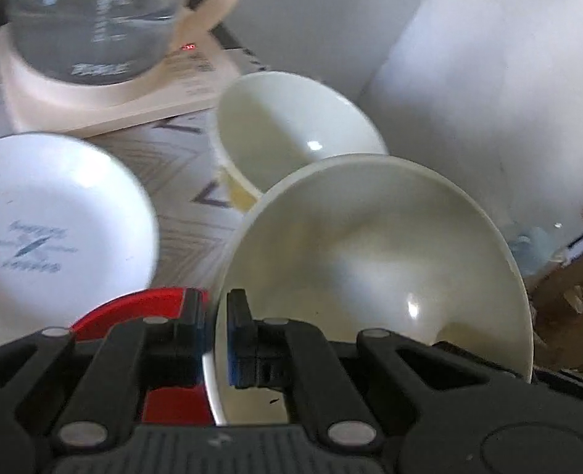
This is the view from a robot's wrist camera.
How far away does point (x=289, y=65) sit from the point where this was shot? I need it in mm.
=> around 770 mm
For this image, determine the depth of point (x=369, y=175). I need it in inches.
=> around 7.4 in
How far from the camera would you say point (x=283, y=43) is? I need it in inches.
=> around 27.7 in
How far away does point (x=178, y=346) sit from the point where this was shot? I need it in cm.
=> around 10.2 cm
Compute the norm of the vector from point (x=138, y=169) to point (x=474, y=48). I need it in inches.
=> around 29.0 in
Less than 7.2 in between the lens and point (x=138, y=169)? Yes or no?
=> no
